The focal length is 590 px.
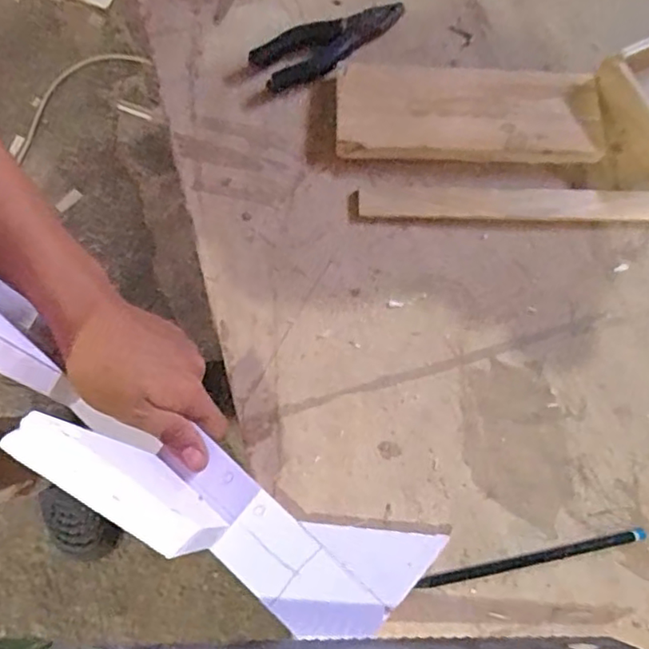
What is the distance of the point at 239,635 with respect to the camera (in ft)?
3.402

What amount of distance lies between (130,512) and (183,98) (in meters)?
0.376

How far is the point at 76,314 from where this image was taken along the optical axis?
0.372 m

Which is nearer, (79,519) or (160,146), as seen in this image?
(79,519)

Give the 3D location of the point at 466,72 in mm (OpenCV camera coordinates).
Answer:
(120, -214, 502)

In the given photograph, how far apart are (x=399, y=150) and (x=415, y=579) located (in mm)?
329

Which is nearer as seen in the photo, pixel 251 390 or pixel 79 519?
pixel 251 390

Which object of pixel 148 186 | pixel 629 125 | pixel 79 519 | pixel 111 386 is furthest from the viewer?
pixel 148 186

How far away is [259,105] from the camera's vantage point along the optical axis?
0.514 metres

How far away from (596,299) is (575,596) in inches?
8.63

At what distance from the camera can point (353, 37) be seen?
52.0 cm

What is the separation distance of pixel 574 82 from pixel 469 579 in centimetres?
40.3

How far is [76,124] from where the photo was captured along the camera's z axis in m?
1.394

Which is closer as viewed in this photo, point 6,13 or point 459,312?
point 459,312

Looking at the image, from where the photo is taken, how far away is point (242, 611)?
1054mm

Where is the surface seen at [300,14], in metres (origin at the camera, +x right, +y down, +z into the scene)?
(-0.022, -0.284, 0.544)

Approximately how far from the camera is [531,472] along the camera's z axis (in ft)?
1.398

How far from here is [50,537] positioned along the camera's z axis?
1086 millimetres

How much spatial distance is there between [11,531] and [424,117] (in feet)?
3.431

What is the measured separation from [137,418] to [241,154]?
0.243 metres

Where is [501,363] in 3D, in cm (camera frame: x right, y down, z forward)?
(13.5, 3.0, 44.9)

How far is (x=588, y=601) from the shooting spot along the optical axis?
1.303 ft

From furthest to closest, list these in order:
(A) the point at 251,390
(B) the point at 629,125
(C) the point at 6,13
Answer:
(C) the point at 6,13
(B) the point at 629,125
(A) the point at 251,390
